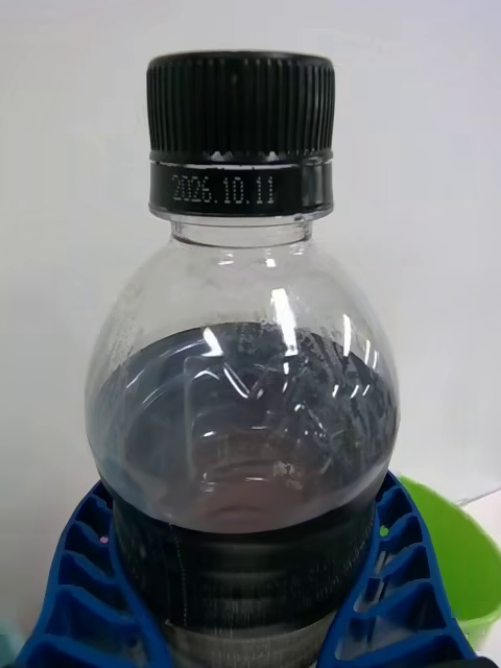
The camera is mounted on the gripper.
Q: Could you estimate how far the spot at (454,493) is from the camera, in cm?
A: 69.5 cm.
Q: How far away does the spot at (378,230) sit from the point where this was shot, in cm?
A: 38.3 cm.
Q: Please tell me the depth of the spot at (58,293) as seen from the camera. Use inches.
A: 10.3 in.
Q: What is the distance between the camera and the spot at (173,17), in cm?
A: 24.7 cm.
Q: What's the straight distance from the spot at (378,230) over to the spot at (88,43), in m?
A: 0.270 m.
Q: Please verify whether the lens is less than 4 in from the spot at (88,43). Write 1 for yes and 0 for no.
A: 0
